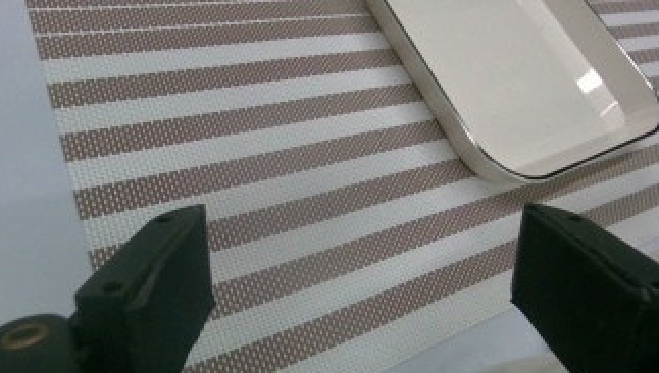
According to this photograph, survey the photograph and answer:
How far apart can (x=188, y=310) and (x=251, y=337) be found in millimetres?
66

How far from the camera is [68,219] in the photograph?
0.14m

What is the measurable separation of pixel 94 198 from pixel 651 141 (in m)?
0.31

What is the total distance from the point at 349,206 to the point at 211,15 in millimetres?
108

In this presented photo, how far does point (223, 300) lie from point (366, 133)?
3.84 inches

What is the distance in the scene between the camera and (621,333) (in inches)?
2.73

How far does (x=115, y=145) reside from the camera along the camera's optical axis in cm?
16.0

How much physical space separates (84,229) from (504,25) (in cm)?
25.4

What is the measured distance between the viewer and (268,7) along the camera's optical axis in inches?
8.53

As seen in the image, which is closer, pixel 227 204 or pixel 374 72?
pixel 227 204

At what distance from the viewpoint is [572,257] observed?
82 millimetres

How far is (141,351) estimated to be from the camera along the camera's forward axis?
6.5 cm

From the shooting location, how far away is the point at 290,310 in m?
0.15

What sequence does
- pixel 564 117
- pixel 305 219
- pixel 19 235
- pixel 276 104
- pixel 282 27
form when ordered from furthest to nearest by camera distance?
pixel 564 117 → pixel 282 27 → pixel 276 104 → pixel 305 219 → pixel 19 235

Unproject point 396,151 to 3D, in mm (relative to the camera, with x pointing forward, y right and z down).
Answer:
(202, 30, -16)

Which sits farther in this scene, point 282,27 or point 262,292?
point 282,27

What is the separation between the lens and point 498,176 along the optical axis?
201 millimetres

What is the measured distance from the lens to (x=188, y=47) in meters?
0.19

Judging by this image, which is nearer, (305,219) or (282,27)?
(305,219)

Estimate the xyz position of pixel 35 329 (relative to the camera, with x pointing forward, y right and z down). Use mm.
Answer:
(62, -42, 21)

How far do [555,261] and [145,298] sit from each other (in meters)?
0.07

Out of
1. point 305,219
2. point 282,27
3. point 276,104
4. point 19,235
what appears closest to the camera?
point 19,235

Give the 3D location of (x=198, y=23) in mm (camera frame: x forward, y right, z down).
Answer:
(198, -58, -72)
